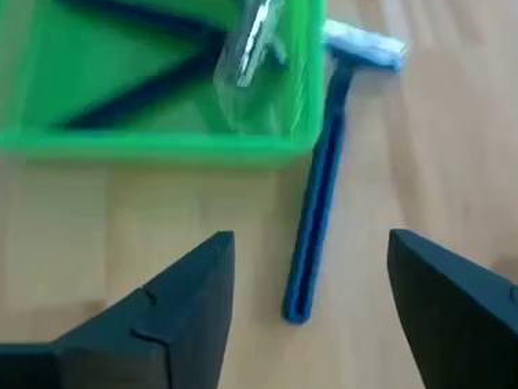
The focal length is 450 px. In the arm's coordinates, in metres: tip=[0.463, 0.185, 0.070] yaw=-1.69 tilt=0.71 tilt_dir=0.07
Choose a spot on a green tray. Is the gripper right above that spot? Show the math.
Green tray: pixel (103, 52)
Spot straight below the gripper: (331, 273)
Error right in the image ≈ -0.103 m
Error up in the image ≈ 0.101 m
Image right, in the arm's axes = (cos(yaw), sin(yaw)) = (cos(-1.69), sin(-1.69)) = (-0.119, -0.993)
Image up, in the arm's axes = (-sin(yaw), cos(yaw)) = (0.993, -0.119)
Move = error right × image right + error up × image up = -0.103 × (-0.119, -0.993) + 0.101 × (0.993, -0.119) = (0.113, 0.090) m
New position = tip + move = (0.463, 0.185) + (0.113, 0.090) = (0.576, 0.275) m
Length of the move = √(0.113² + 0.090²) = 0.144 m
Lined up (within 0.02 m)? 0.144 ≥ 0.02, so no
